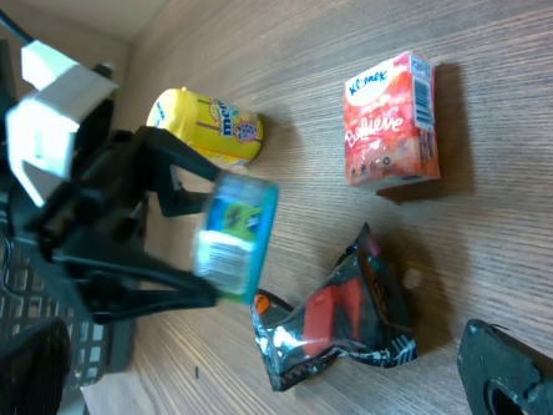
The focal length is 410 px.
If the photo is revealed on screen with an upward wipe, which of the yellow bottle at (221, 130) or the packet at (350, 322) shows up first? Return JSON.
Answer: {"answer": "the packet"}
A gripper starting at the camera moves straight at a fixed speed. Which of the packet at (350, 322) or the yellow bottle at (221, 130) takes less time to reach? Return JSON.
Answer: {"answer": "the packet"}
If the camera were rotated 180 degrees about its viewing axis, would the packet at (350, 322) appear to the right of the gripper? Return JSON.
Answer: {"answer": "no"}
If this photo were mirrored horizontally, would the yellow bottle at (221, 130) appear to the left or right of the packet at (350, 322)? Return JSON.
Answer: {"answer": "right"}
